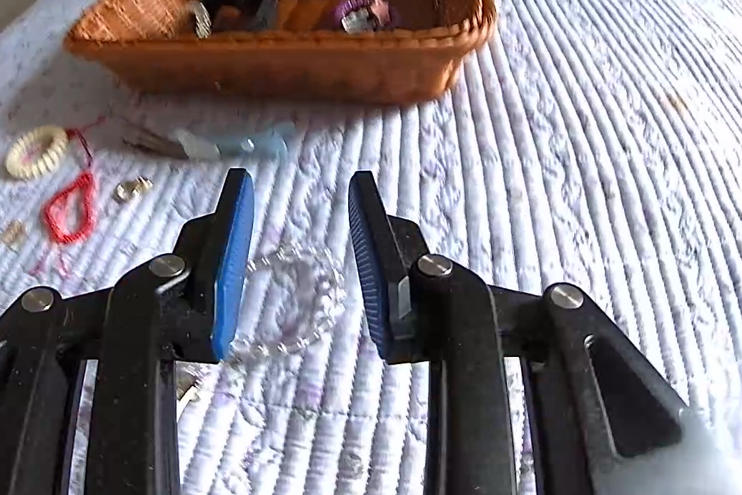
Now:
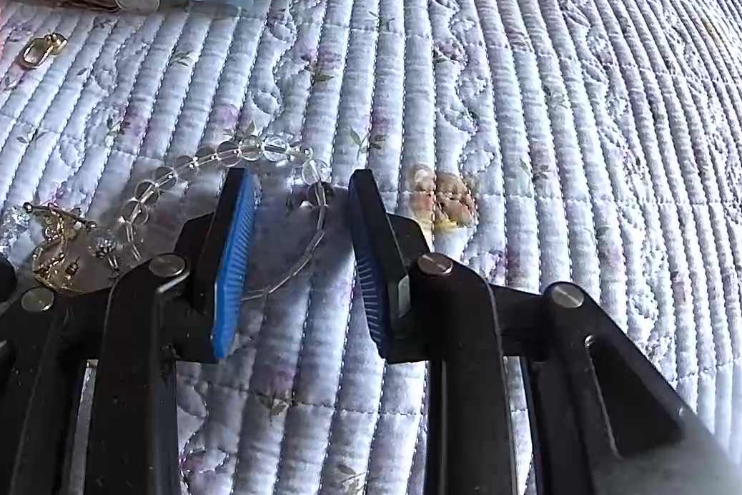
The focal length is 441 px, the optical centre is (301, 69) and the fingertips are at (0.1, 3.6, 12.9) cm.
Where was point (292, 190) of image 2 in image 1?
[318, 278]
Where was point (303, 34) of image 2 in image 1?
[324, 171]
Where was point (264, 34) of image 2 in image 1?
[297, 173]
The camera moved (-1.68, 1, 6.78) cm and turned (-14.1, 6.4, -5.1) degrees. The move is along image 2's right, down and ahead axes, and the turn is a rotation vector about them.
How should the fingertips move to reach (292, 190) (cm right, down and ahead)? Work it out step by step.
Match in image 1: (318, 278)
Lens distortion: large, but it mostly cancels out here
With the camera's turn undone = (318, 278) rotated by (14.1, -6.4, 5.1) degrees = (256, 156)
Shift in x = 256 - 292 = -36 px
Pixels from centre = 256 - 301 = -45 px
Depth = (focal length × move right - pixels from centre × move ahead) / shift = (441 × (-1.68) - (-45) × 6.78) / (-36) = (-740.88 - (-305.1)) / (-36) = -435.78 / (-36) = 12.1 cm
Right of the camera = (x - centre x) × depth / focal length = (292 - 301) × 12.1 / 441 = -0.2 cm
Down from the camera = (y - centre y) × depth / focal length = (190 - 69) × 12.1 / 441 = 3.3 cm
From the fingertips = (right, down, depth) - fingertips = (-0.2, 3.3, 12.1) - (0.1, 3.6, 12.9) = (-0.3, -0.3, -0.8) cm
Between the fingers? yes
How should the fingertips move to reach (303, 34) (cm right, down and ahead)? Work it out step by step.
Match in image 1: (324, 171)
Lens distortion: small
With the camera's turn undone = (324, 171) rotated by (14.1, -6.4, 5.1) degrees = (270, 60)
Shift in x = 270 - 303 = -33 px
Pixels from centre = 270 - 301 = -31 px
Depth = (focal length × move right - pixels from centre × move ahead) / shift = (441 × (-1.68) - (-31) × 6.78) / (-33) = (-740.88 - (-210.18)) / (-33) = -530.7 / (-33) = 16.1 cm
Right of the camera = (x - centre x) × depth / focal length = (303 - 301) × 16.1 / 441 = 0.1 cm
Down from the camera = (y - centre y) × depth / focal length = (34 - 69) × 16.1 / 441 = -1.3 cm
From the fingertips = (right, down, depth) - fingertips = (0.1, -1.3, 16.1) - (0.1, 3.6, 12.9) = (0.0, -4.9, 3.2) cm
Between the fingers? no
